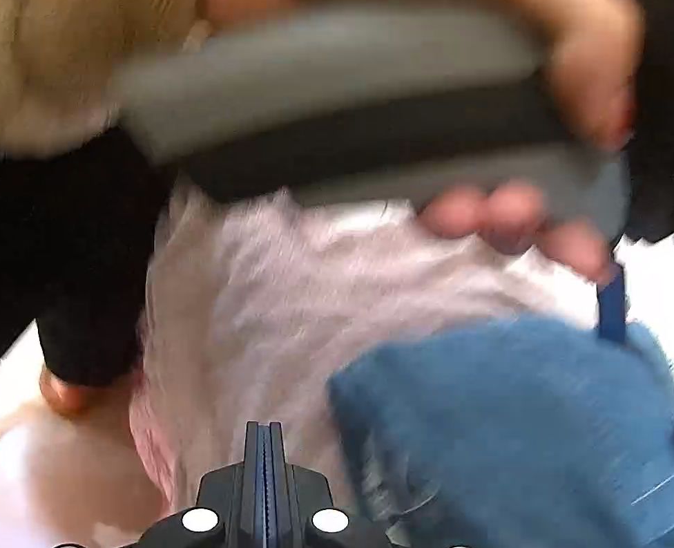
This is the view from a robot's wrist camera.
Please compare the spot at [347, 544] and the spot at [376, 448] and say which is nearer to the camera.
spot at [347, 544]

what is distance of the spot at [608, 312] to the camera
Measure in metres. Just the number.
0.168

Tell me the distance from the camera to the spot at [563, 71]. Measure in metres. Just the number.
0.057

